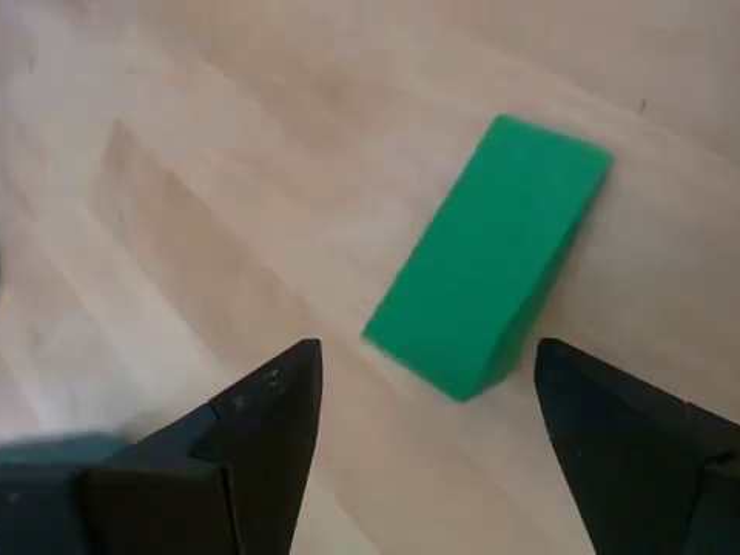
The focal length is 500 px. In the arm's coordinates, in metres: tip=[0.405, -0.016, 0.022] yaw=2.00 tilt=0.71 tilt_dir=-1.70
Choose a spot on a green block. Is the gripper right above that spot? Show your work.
Green block: at (492, 275)
Where the gripper would land: (434, 369)
Error right in the image ≈ 0.010 m
Error up in the image ≈ 0.021 m
Image right, in the arm's axes = (cos(yaw), sin(yaw)) = (cos(2.00), sin(2.00)) = (-0.416, 0.909)
Image up, in the arm's axes = (-sin(yaw), cos(yaw)) = (-0.909, -0.416)
Move = error right × image right + error up × image up = 0.010 × (-0.416, 0.909) + 0.021 × (-0.909, -0.416) = (-0.023, 0.000) m
Target = tip + move = (0.405, -0.016) + (-0.023, 0.000) = (0.382, -0.016) m
Length of the move = √((-0.023)² + 0.000²) = 0.023 m
Lined up (within 0.02 m)? 0.023 ≥ 0.02, so no
